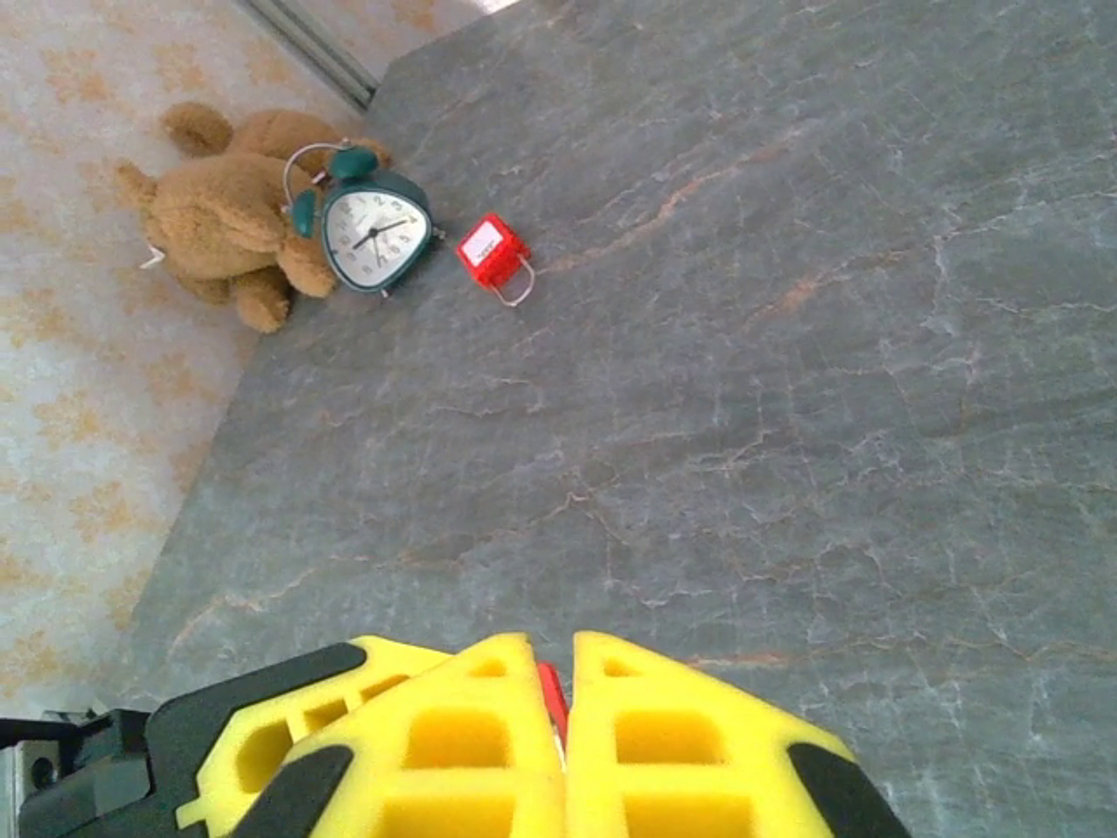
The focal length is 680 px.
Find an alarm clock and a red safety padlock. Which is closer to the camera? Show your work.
Alarm clock: at (377, 227), depth ≈ 51.5 cm
Red safety padlock: at (494, 254), depth ≈ 45.3 cm
Compare the depths: 45.3 < 51.5
Closer to the camera: red safety padlock
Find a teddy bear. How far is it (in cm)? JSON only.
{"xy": [219, 231], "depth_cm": 56.2}
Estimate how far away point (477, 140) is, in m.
0.573
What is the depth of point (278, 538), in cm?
50.6
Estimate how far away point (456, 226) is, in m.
0.536
